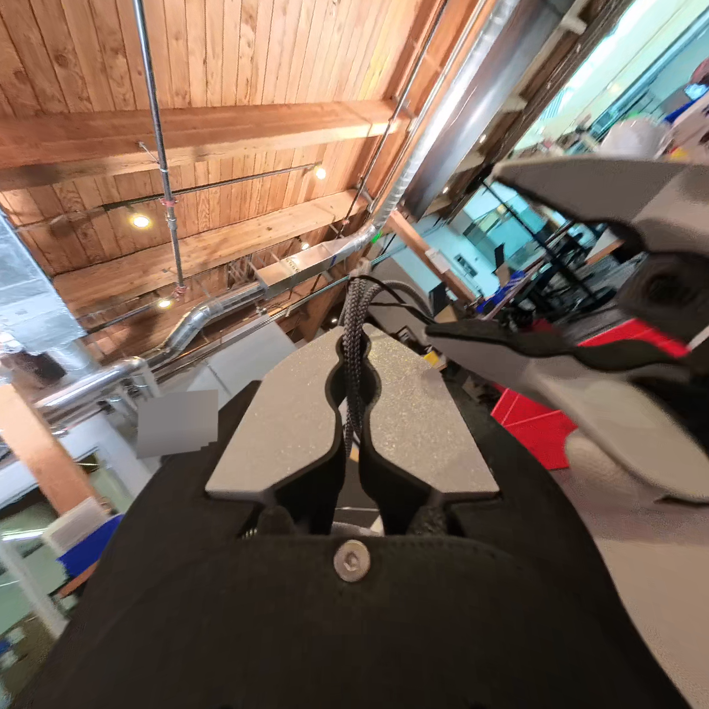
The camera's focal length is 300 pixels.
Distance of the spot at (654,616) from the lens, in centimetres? Approximately 25.4 cm.
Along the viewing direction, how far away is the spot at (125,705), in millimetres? It's about 36 mm away.
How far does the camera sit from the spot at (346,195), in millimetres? I'd estimate 4605 mm.
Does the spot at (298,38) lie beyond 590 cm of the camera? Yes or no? no
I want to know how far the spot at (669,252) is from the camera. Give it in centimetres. The depth is 8.1 cm.
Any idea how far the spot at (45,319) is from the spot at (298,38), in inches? It comes to 110.9 in.
